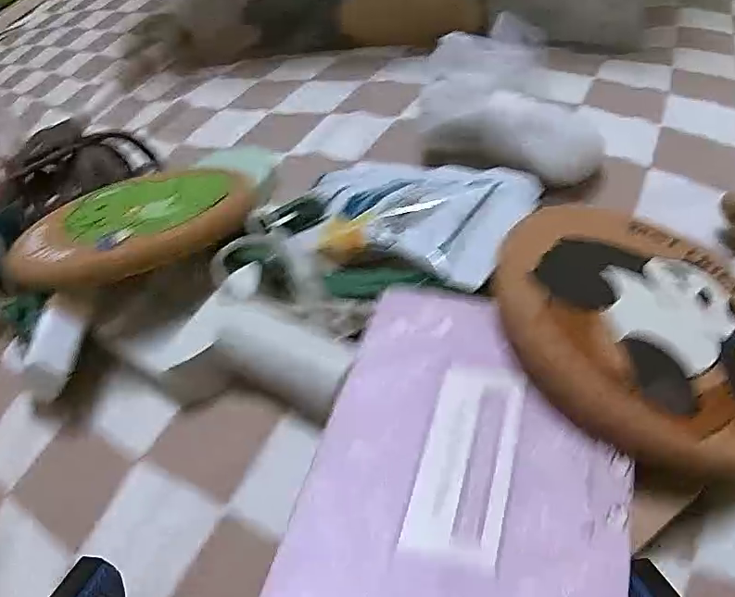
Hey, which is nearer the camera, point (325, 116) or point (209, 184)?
Closer: point (209, 184)
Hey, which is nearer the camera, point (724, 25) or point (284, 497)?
Closer: point (284, 497)
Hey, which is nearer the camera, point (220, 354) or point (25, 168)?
Closer: point (220, 354)
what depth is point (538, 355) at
It's about 122 millimeters away.
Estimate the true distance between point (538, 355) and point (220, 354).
The distance is about 93 millimeters.
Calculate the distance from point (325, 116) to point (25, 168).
I'd say 152 millimeters.
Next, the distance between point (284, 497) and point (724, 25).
391 millimeters
